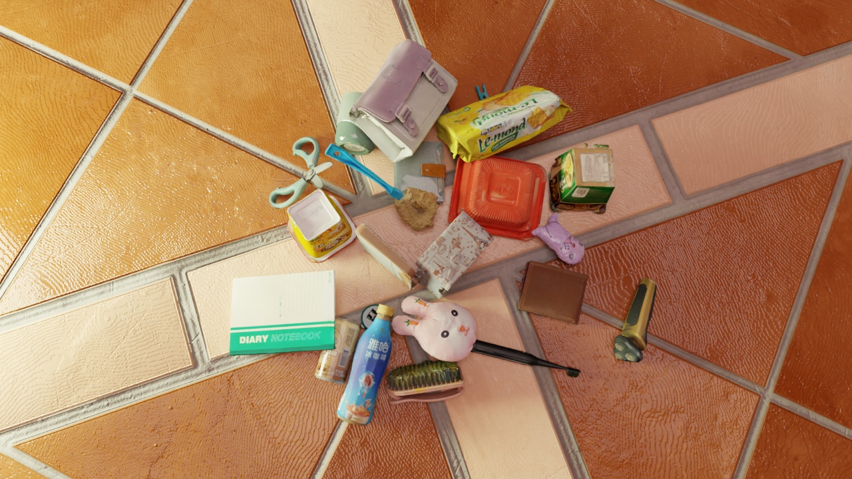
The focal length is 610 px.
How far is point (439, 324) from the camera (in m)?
1.12
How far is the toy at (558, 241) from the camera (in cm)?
120.7
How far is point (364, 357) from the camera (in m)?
1.09
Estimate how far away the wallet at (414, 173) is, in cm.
123.2
